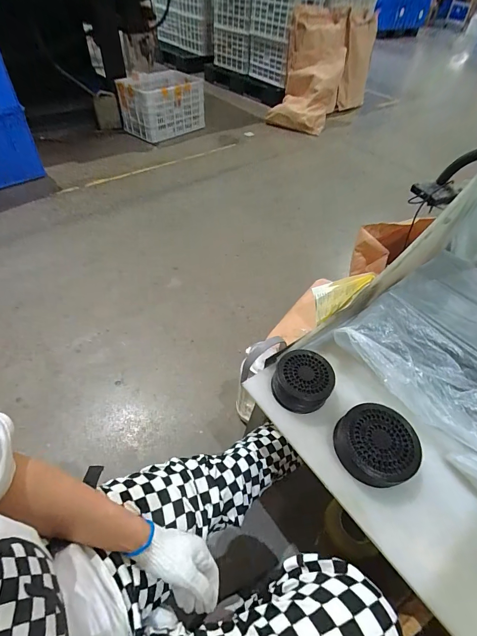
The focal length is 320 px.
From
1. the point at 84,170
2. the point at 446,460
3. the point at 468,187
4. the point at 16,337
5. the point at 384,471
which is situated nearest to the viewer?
the point at 384,471

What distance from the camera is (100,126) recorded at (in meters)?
2.171

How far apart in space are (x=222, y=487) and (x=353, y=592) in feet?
0.851

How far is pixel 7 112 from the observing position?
151.4cm

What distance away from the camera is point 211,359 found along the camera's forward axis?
1096mm

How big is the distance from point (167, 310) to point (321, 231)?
2.731 ft

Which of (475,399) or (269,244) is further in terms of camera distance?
(269,244)

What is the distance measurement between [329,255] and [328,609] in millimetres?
1295

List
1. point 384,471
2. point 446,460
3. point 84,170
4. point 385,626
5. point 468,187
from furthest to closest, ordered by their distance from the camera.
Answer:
1. point 84,170
2. point 468,187
3. point 446,460
4. point 384,471
5. point 385,626

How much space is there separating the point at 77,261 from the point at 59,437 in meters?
0.792

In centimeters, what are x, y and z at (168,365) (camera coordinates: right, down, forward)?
(-23.3, 15.7, 107.5)

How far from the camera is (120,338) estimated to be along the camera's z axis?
1.137m

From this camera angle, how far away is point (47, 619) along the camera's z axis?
0.226m

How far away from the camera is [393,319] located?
0.592 m

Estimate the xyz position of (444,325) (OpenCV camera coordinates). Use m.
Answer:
(0.378, 0.014, 0.592)

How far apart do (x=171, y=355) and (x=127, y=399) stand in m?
0.198

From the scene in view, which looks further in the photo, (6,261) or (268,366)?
(6,261)

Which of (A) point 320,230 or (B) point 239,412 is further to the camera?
(A) point 320,230

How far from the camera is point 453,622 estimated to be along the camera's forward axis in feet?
1.311

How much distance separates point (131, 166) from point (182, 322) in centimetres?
118.6

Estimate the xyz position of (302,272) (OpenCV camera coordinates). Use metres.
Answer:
(0.286, -0.204, 1.437)

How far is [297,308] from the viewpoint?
1087 mm

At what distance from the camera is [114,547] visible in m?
0.429
